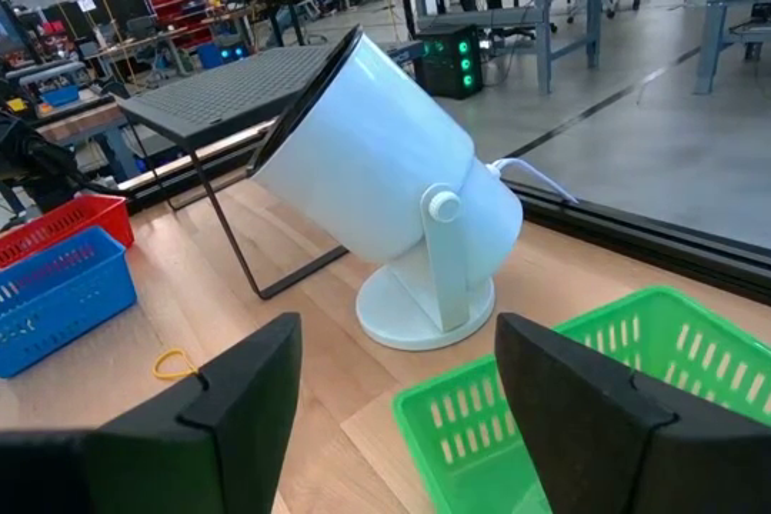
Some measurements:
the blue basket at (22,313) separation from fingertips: 0.403 m
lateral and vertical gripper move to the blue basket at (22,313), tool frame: 0.294 m to the left, 0.124 m down
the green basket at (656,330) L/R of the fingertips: right
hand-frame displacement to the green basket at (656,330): 0.139 m to the right, 0.063 m down, 0.111 m forward
